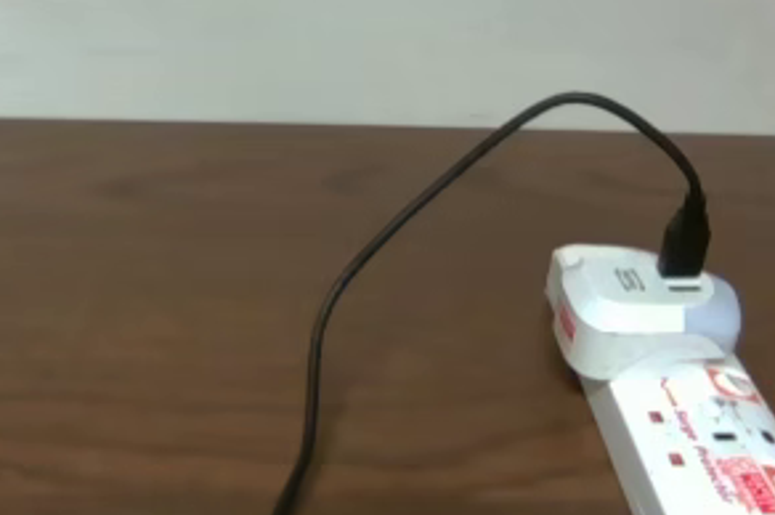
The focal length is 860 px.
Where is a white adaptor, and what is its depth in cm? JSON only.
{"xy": [720, 487], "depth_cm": 29.5}
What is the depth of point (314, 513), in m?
0.318
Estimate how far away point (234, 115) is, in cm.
61.8
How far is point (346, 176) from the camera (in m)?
0.556
